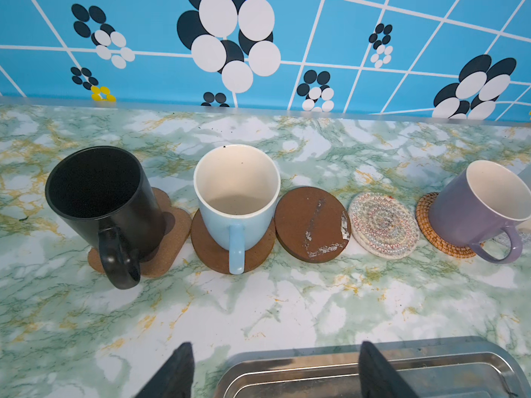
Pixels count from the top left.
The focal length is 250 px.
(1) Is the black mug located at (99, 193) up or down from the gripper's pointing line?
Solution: down
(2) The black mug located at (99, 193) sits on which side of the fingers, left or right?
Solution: left
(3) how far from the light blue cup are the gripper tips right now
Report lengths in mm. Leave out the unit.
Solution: 216
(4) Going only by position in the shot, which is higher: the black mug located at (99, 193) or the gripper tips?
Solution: the black mug located at (99, 193)
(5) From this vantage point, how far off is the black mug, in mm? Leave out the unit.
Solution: 281
